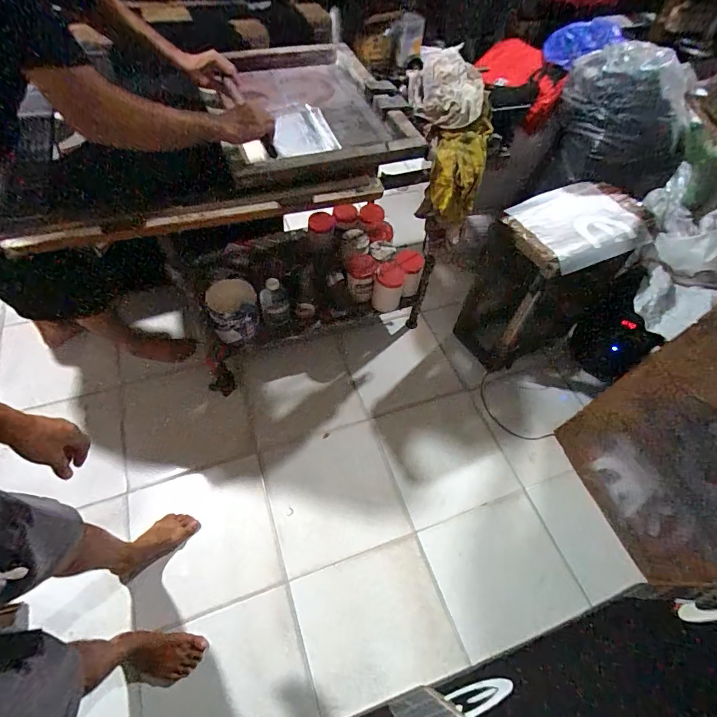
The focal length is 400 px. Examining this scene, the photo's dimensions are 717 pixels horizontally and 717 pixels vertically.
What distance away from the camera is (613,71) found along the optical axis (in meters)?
1.35

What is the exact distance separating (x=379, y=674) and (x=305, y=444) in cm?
67.4

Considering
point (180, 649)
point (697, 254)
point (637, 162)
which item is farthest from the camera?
point (637, 162)

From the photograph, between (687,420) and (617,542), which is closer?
(687,420)

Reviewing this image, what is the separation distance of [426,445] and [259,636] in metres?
0.77

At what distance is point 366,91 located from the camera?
3.935 feet

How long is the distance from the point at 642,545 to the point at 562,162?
1324mm

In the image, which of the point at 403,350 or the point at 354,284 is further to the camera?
the point at 403,350

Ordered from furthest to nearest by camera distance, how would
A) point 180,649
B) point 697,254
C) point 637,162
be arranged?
point 637,162
point 697,254
point 180,649

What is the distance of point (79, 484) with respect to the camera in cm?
122.3

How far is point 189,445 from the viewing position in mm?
1441

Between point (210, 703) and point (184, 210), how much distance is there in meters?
1.19

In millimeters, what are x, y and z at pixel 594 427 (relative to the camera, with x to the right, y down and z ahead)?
(787, 229, 1343)

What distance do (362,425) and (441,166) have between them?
0.86 m

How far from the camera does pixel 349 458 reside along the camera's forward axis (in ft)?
4.53

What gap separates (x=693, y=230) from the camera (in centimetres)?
133.8

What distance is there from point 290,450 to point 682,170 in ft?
6.15

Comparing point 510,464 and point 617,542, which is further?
point 510,464

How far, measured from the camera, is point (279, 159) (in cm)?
97.6

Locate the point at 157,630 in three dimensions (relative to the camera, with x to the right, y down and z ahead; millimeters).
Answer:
(-519, 703, 1035)

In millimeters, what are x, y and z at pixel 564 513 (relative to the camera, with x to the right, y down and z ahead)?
(691, 520, 1354)

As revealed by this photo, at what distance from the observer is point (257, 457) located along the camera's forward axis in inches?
53.67

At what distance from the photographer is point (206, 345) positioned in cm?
157.5
